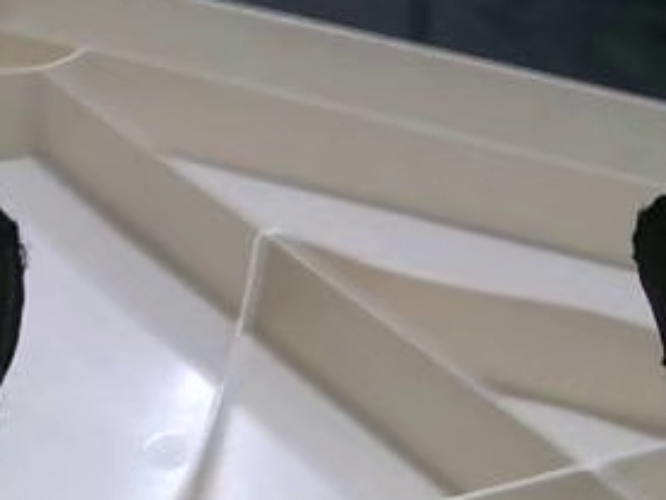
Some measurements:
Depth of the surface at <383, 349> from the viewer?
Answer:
about 22.8 cm
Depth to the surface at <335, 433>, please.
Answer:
about 22.6 cm
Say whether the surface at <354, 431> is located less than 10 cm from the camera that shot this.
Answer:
no
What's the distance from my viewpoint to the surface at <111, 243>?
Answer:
about 25.2 cm
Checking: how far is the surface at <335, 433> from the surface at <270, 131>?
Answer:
about 9.6 cm
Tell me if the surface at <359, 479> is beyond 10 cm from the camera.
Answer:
yes
